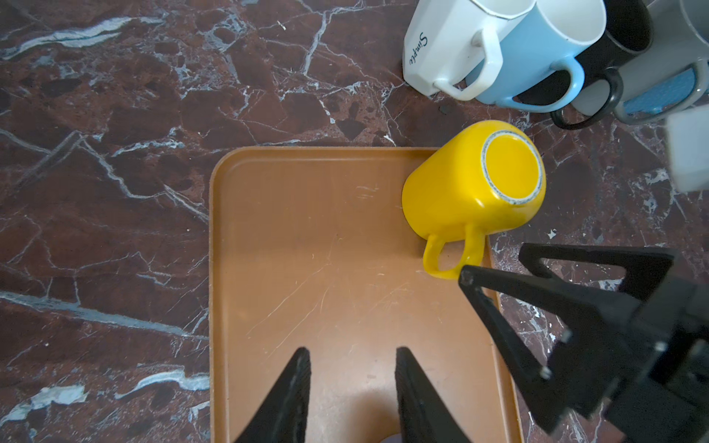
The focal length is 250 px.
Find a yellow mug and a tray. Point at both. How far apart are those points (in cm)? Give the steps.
Yellow mug: at (473, 192), depth: about 17.1 cm
Tray: at (318, 279), depth: about 22.9 cm
Gap in the image plane: about 13.4 cm
Depth gap = 22.9 - 17.1 = 5.8 cm
Total distance = sqrt(gap in the image plane^2 + depth gap^2) = sqrt(13.4^2 + 5.8^2) = 14.6 cm
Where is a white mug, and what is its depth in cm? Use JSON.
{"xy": [456, 31], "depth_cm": 20.5}
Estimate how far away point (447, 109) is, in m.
0.300
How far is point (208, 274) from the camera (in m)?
0.213
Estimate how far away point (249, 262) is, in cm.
21.8
